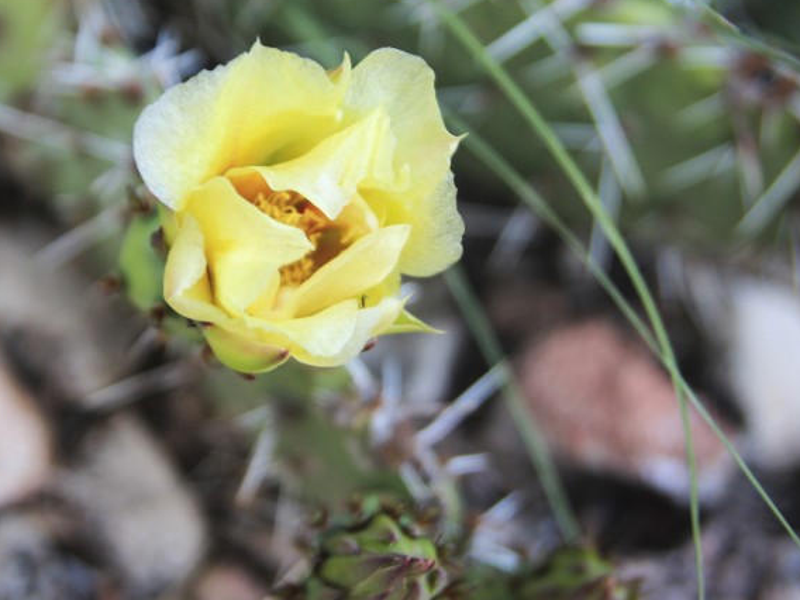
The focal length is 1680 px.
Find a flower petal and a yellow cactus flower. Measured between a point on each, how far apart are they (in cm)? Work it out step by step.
Flower petal: at (411, 158), depth ~ 25.9 cm
Yellow cactus flower: at (299, 202), depth ~ 27.4 cm
Difference across the image ~ 1.9 cm
Depth difference = 27.4 - 25.9 = 1.5 cm
Straight-line distance = sqrt(difference across the image**2 + depth difference**2) = sqrt(1.9**2 + 1.5**2) = 2.4 cm
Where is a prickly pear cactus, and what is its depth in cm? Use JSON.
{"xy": [526, 20], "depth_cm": 34.1}
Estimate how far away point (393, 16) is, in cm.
35.7
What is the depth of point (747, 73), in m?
0.338
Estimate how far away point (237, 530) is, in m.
0.375
